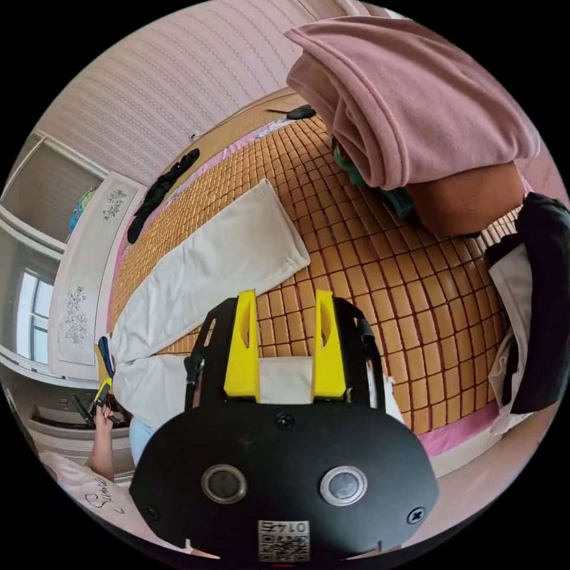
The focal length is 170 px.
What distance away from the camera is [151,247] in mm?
506

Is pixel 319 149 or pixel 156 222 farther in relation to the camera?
pixel 156 222

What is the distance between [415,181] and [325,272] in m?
0.139

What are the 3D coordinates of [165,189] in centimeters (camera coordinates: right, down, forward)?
(-62.0, -52.6, 63.4)

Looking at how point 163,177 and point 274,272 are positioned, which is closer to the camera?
point 274,272

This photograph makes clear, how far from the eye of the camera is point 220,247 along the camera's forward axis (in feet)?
0.935

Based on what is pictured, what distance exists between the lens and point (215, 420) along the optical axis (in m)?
0.043

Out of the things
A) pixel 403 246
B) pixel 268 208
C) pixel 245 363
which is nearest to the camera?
pixel 245 363

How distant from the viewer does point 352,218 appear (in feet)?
0.666

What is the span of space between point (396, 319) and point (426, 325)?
0.035m

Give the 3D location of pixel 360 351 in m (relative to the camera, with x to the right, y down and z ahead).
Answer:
(0.035, 0.029, 0.072)

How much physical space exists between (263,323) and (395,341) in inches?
6.38

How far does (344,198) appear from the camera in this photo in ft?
0.711

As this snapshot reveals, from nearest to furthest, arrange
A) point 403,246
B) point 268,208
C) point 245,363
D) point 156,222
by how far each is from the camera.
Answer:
1. point 245,363
2. point 403,246
3. point 268,208
4. point 156,222

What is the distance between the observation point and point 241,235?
269mm

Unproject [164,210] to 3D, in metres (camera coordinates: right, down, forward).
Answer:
(-0.523, -0.347, 0.559)

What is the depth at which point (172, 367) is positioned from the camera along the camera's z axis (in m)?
0.274

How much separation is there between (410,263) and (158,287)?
512mm

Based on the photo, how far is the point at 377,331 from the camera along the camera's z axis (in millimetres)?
161

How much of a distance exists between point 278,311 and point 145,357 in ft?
1.360

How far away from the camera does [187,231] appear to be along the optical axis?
0.384 meters

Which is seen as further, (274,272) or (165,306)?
(165,306)

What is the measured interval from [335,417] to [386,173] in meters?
0.132
